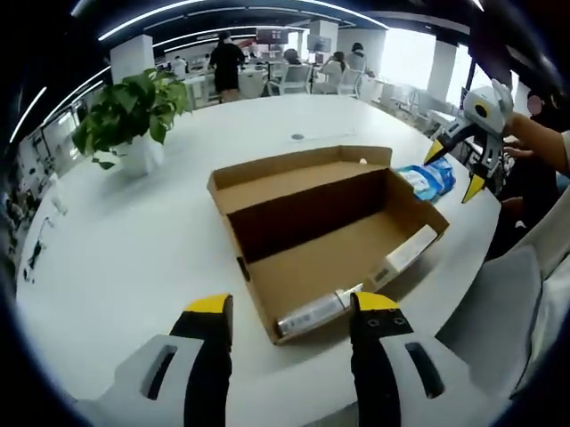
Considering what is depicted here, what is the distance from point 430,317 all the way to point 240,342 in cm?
28.5

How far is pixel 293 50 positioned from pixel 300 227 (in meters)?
2.675

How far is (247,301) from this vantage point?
0.229 metres

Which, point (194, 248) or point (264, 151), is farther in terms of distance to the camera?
point (264, 151)

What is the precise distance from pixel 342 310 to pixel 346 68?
3.212m

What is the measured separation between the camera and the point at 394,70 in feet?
11.007

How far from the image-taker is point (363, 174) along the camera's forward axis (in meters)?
0.286

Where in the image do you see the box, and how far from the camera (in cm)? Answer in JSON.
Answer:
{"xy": [330, 232], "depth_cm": 31.0}

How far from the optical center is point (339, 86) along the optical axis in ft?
7.850

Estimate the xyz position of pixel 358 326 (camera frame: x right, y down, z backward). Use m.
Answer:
(0.036, 0.061, -0.082)

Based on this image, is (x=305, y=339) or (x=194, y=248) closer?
(x=305, y=339)

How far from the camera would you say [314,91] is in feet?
9.914

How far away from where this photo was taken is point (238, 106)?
80.2 cm

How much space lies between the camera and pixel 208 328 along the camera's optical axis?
7.0 centimetres

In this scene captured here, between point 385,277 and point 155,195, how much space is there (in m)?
0.488

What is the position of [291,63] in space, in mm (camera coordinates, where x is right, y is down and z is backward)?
(1, -2025, -1976)

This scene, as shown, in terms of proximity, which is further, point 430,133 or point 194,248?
point 430,133

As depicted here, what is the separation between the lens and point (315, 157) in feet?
1.364

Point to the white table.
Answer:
(116, 240)
